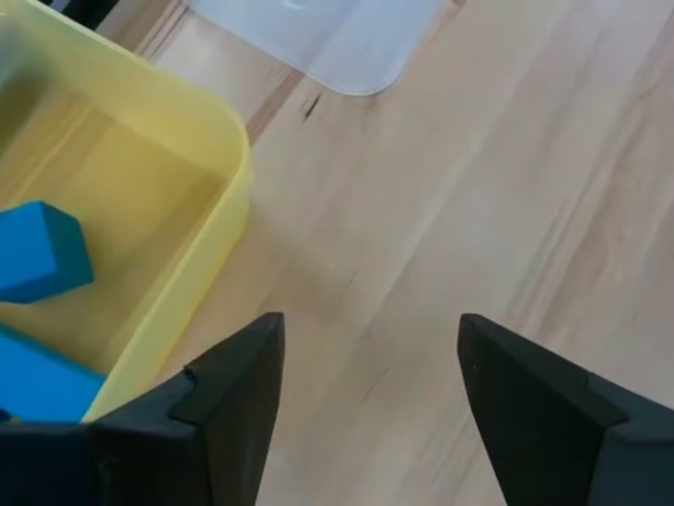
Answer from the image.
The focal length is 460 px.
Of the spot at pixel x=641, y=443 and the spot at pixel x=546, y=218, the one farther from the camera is the spot at pixel x=546, y=218.
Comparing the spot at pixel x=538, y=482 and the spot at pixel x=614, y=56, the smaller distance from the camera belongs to the spot at pixel x=538, y=482.
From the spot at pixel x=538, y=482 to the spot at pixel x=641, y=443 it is 1 in.
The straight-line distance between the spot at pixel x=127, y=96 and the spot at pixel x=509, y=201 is 7 in.
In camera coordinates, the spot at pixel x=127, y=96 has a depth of 7 in.
